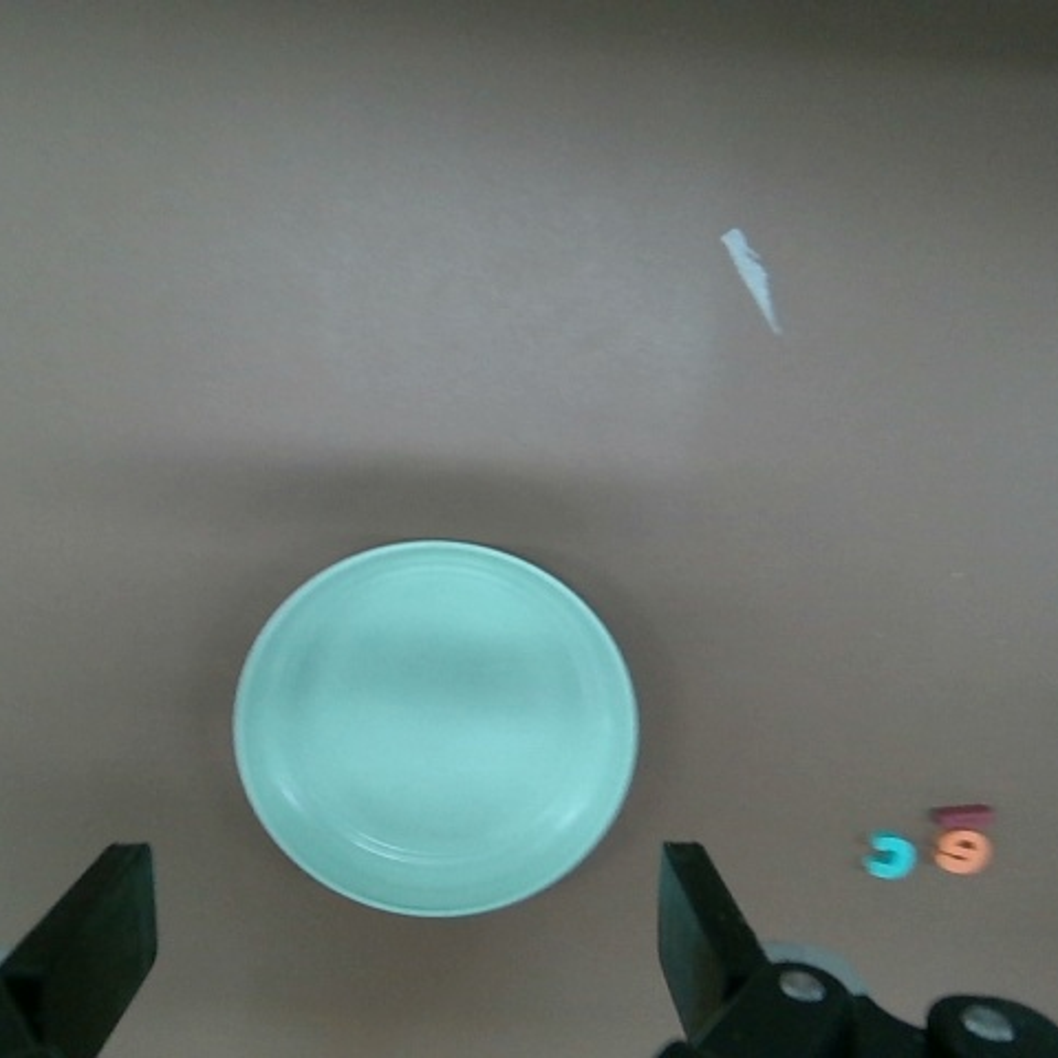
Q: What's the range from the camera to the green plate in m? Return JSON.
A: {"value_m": 0.443}
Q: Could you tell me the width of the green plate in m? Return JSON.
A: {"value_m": 0.198}
